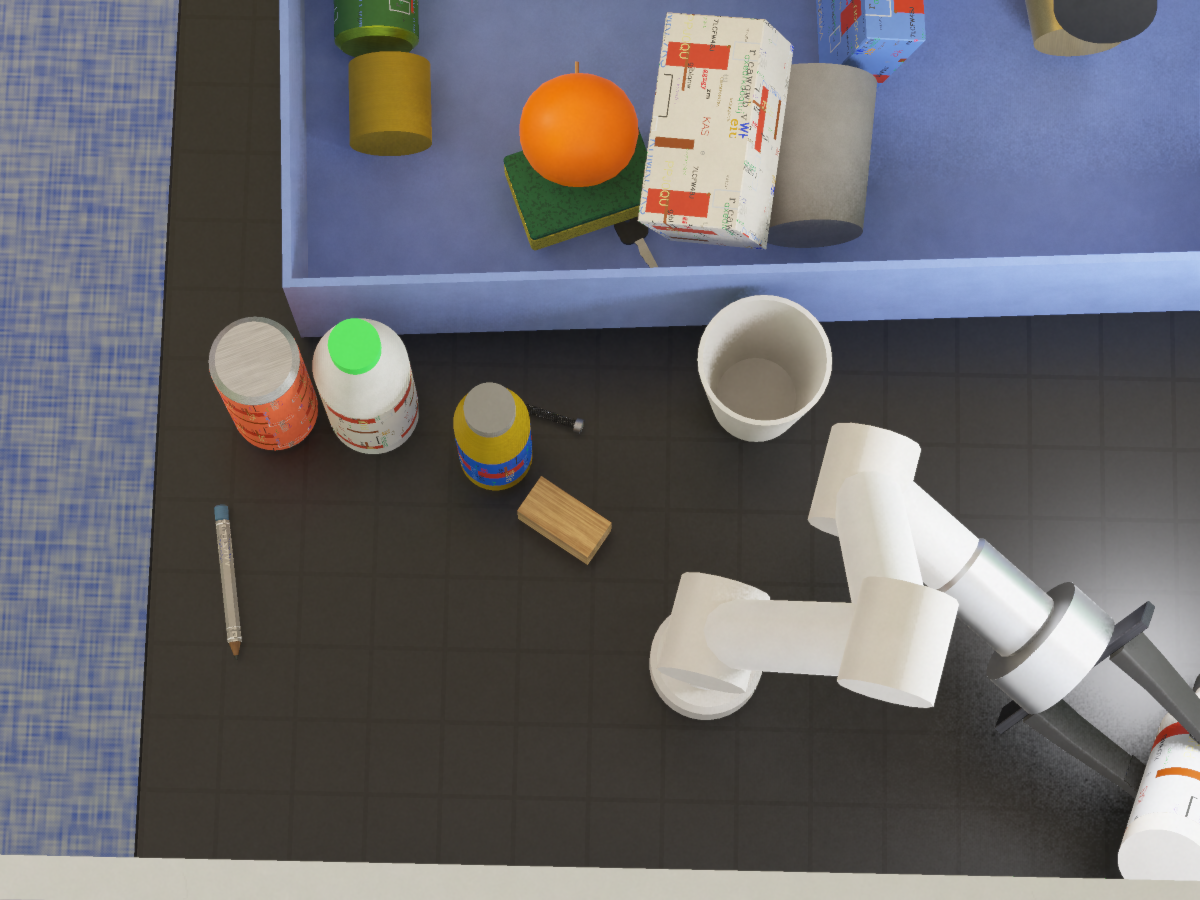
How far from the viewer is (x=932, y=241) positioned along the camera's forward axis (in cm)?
195.1

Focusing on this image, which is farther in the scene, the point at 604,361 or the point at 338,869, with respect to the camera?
the point at 604,361

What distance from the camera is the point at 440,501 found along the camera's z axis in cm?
191.8

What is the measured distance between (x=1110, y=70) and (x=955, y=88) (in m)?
0.100

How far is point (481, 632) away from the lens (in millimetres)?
1901

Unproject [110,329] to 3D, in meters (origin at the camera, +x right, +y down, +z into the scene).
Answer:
(-0.441, -0.109, 2.792)

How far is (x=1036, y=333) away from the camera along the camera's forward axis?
6.372 feet

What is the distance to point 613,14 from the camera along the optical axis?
1.982 meters

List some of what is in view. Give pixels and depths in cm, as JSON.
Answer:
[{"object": "cylinder", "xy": [390, 103], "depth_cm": 191.5}, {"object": "bottle", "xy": [366, 385], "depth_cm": 179.0}]

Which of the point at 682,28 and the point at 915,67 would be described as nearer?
the point at 682,28

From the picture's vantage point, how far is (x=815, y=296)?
6.175 feet

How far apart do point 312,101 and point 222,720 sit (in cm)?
39.7

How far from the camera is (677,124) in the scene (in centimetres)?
182.4

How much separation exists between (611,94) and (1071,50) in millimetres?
305

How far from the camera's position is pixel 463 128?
1.965m

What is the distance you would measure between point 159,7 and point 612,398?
3.544 ft

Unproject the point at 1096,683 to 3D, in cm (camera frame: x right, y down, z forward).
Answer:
(30.4, 14.3, 189.6)

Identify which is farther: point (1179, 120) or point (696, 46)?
point (1179, 120)
